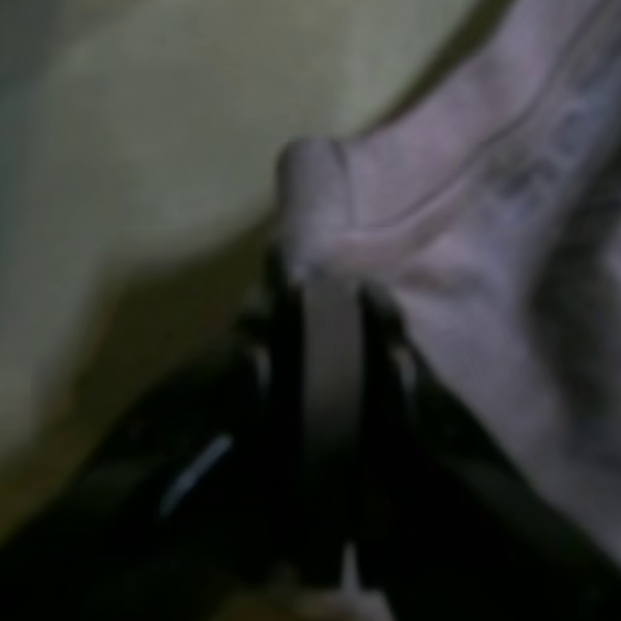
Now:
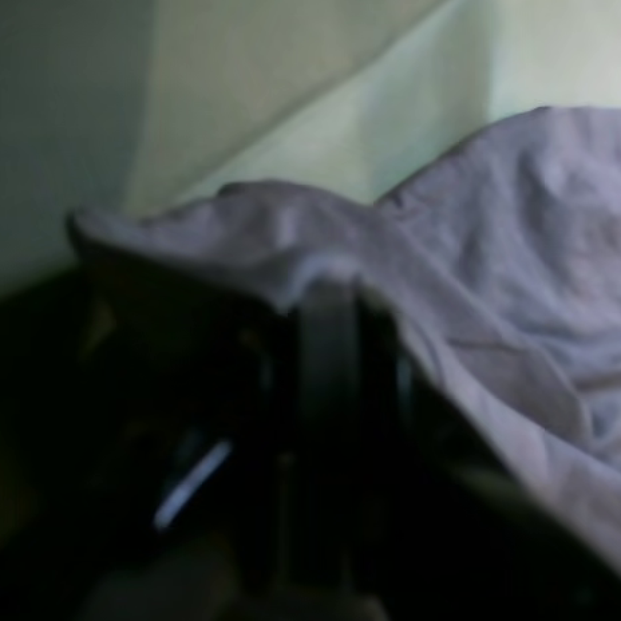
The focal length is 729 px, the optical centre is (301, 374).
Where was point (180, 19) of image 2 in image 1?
out of view
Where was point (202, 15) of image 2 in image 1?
out of view
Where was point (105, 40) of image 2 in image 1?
out of view
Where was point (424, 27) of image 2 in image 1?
out of view
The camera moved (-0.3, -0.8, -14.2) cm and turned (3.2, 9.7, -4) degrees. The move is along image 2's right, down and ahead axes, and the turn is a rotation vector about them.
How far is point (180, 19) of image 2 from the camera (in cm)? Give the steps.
Same point in image 1: out of view, so can't triangulate
Depth by eye ≈ 31.7 cm
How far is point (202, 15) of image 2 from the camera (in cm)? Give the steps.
Same point in image 1: out of view, so can't triangulate
Depth by eye ≈ 32.2 cm
